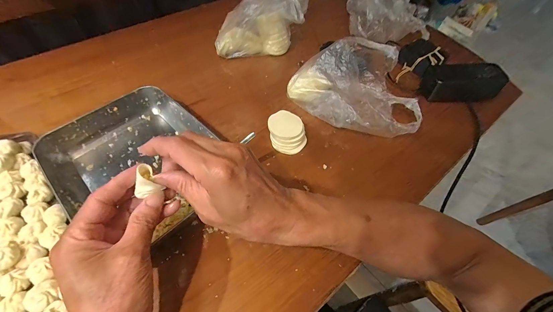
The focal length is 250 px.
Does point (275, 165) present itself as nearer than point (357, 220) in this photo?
No

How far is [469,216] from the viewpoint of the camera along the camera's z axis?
1382mm

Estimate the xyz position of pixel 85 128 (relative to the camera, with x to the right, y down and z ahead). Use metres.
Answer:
(-0.302, -0.043, 0.398)

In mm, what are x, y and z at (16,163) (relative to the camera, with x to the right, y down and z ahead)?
(-380, 11, 368)

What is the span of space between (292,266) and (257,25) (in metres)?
0.509

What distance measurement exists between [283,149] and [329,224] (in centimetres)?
18.5

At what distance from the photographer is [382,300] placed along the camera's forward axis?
0.613 m

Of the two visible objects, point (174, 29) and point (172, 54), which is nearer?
point (172, 54)

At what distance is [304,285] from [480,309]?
0.608ft

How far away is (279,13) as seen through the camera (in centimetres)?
51.8

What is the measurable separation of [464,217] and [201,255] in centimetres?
158.1

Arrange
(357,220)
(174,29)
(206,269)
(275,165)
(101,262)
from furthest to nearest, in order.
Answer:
1. (174,29)
2. (275,165)
3. (206,269)
4. (357,220)
5. (101,262)

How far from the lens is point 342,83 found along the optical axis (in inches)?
17.69

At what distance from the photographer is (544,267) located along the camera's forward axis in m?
1.296

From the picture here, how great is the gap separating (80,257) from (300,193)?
0.627ft

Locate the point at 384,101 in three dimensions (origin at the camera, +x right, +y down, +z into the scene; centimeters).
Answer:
(18.8, -9.5, 44.0)

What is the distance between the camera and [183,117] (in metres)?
0.412

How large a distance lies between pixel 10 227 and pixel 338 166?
438 mm

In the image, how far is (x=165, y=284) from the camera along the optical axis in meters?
0.296

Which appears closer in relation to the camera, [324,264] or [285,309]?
[285,309]

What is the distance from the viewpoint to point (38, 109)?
0.469 metres

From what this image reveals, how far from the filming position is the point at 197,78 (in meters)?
0.549

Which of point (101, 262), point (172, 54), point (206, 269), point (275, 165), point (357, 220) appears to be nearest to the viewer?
point (101, 262)
